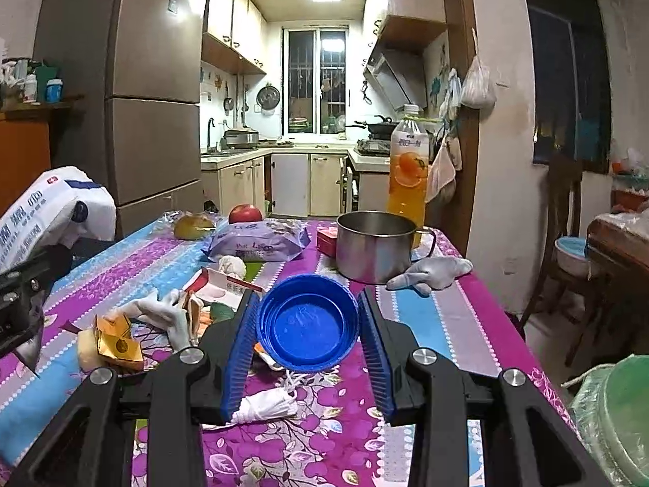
Guess how far the torn carton is from the lens.
(A) 0.424 m (B) 0.803 m (C) 1.522 m
(A)
Estimate the distance between the camera and the orange crumpled wrapper.
(A) 0.254 m (B) 0.123 m
(A)
Pick the nearer of the blue plastic lid and the knotted white wad.
(A) the knotted white wad (B) the blue plastic lid
(B)
Distance of the purple tissue pack from the lens?
(A) 0.549 m (B) 0.898 m (C) 1.472 m
(A)
